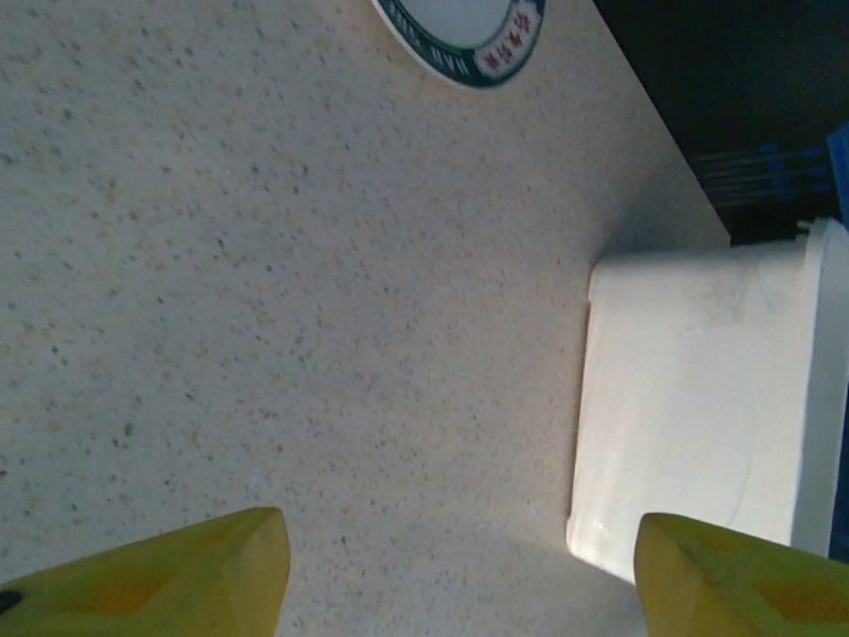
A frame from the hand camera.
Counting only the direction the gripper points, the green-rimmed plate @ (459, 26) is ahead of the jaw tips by 31.2 cm.
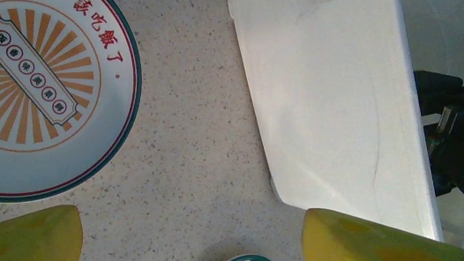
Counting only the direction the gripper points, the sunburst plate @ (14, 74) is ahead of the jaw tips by 15.8 cm.
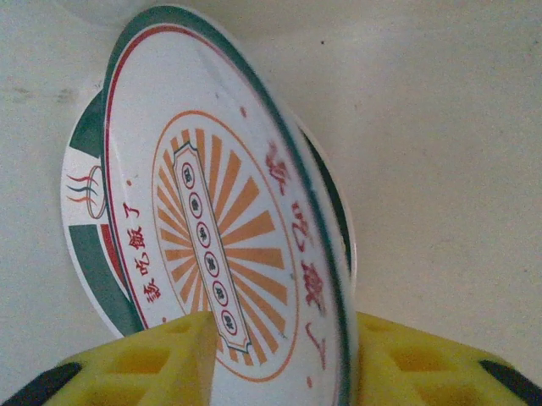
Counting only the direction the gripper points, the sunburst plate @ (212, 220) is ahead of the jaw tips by 5.9 cm.
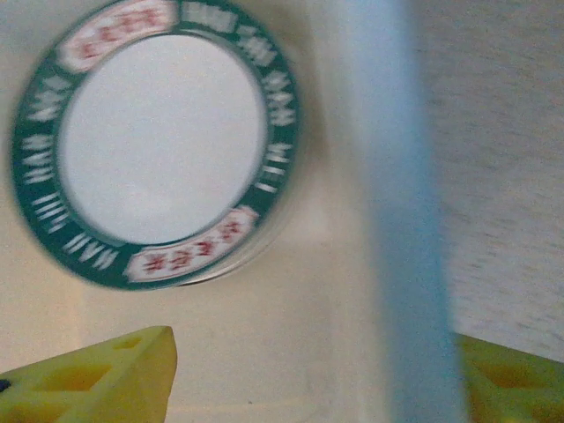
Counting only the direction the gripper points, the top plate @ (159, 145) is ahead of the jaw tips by 14.4 cm.
